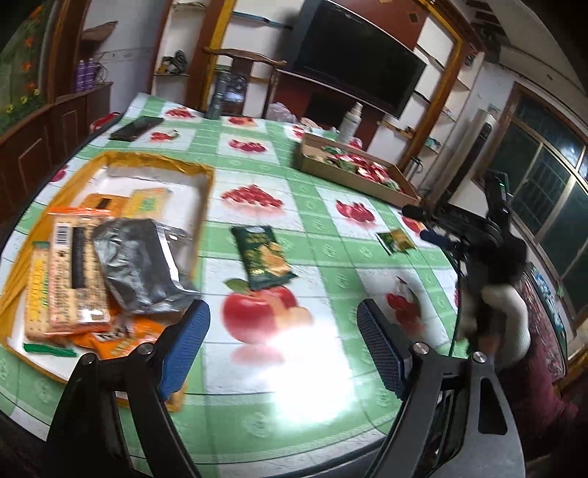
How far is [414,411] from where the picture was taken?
4.2 centimetres

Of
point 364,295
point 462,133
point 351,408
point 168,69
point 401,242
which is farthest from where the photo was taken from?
point 462,133

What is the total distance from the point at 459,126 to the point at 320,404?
3087 mm

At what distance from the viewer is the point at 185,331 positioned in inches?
3.28

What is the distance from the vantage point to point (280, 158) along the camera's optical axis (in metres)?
0.487

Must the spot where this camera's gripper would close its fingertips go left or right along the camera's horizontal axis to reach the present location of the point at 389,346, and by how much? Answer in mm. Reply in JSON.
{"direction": "right", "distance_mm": 42}

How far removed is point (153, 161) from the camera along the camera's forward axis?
27.7 centimetres

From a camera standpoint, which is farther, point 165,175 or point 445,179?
point 445,179

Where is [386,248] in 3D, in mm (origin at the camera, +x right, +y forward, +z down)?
(175, 357, 12)

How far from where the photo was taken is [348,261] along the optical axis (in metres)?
0.304

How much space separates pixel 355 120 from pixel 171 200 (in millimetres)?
583

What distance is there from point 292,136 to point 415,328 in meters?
0.601

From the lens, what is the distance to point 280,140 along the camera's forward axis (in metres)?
0.585

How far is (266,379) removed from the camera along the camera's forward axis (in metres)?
0.165

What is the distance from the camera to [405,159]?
2153mm

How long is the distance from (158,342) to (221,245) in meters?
0.186

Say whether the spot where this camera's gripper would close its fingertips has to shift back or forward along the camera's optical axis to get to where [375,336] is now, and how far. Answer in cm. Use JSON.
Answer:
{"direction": "back", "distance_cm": 4.1}

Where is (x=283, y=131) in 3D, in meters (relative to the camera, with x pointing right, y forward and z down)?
(0.004, 0.653, -0.343)

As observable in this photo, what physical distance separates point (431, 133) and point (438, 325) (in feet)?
8.433

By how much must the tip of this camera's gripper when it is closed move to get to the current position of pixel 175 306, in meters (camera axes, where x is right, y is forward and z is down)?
(-0.077, 0.015, 0.012)

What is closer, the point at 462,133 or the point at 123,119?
the point at 123,119

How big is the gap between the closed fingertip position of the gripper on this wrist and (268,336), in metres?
0.084

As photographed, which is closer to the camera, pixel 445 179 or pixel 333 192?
pixel 333 192

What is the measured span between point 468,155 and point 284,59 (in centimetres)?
235.3

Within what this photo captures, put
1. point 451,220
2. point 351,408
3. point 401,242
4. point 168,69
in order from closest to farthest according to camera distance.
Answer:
point 351,408
point 451,220
point 401,242
point 168,69

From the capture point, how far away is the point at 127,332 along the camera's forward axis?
0.135 meters

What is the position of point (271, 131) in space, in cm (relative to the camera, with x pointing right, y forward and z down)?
(-3.5, 62.4, -33.1)
